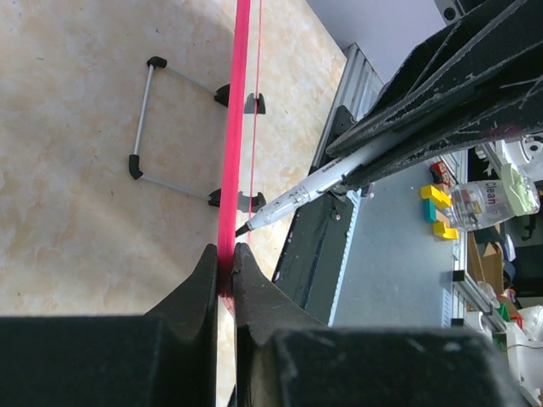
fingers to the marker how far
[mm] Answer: 50mm
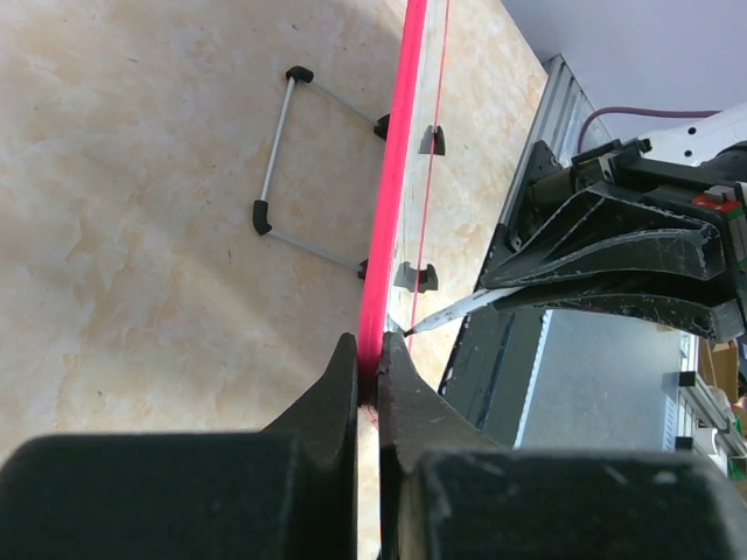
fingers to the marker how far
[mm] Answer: 158mm
